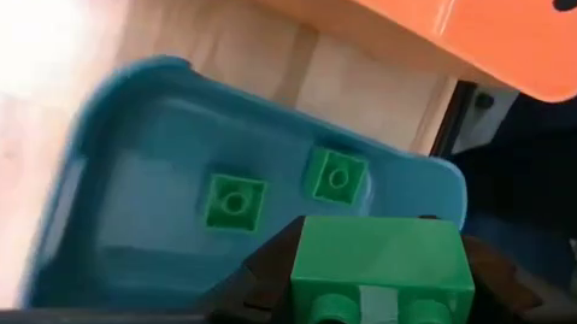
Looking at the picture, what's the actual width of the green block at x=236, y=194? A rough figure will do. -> 33 mm
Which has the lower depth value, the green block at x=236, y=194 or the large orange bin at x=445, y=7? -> The green block
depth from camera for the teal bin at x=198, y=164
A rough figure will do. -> 239 mm
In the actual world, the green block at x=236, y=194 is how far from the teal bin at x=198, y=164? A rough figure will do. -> 30 mm
